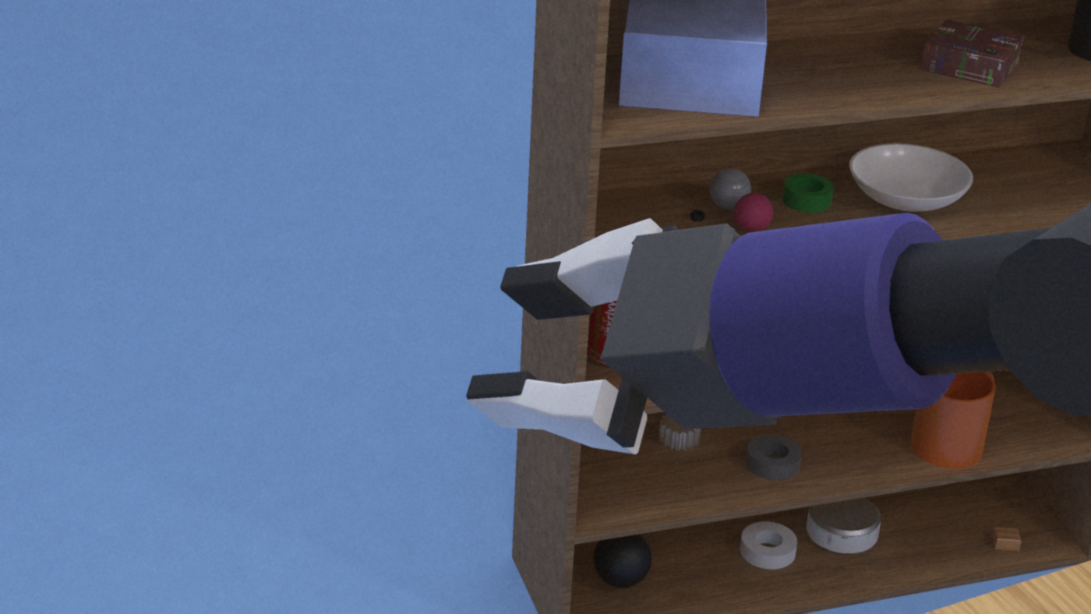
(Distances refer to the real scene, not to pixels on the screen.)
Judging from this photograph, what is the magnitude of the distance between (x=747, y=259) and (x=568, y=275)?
104 mm

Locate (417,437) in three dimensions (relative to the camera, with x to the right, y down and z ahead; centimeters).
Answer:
(-16.3, 16.6, 242.6)

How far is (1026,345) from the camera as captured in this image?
1.924 feet

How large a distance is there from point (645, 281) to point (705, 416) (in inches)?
2.20

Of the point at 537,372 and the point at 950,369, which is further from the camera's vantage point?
the point at 537,372

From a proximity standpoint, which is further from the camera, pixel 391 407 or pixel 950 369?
pixel 391 407

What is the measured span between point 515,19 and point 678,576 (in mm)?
1657

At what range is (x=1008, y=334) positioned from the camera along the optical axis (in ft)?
1.94

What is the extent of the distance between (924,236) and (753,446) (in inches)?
58.84

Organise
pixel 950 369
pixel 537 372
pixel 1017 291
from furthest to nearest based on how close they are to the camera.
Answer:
pixel 537 372 > pixel 950 369 > pixel 1017 291

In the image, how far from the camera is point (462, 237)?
287.6cm

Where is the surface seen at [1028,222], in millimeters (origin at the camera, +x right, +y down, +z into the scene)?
(503, -88, 1986)

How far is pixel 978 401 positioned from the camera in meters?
2.09

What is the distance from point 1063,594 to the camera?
1.02 metres

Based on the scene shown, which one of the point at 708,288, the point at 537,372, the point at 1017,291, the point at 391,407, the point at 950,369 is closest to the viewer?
the point at 1017,291

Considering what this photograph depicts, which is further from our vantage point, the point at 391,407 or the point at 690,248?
the point at 391,407

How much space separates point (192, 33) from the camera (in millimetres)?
3483

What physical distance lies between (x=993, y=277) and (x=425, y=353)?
2022 mm

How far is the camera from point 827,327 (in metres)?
0.62

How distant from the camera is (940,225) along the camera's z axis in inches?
77.63

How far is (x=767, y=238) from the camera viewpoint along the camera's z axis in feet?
2.15

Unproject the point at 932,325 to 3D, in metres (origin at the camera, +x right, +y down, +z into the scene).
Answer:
(0.124, 0.006, 0.611)

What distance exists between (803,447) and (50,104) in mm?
1613
